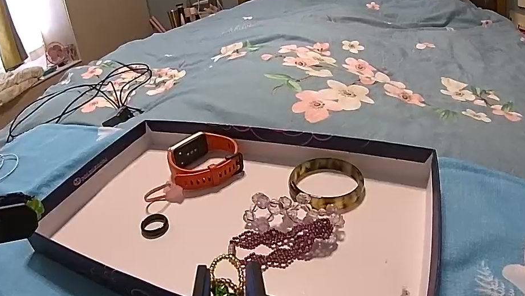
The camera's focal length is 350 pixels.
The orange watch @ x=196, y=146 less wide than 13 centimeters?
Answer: Yep
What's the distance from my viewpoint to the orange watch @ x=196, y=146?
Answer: 335 millimeters.
